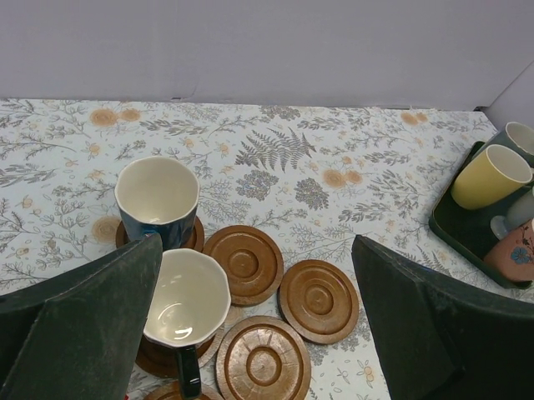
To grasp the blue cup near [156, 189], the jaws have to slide left.
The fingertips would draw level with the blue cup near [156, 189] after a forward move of 6 inches.
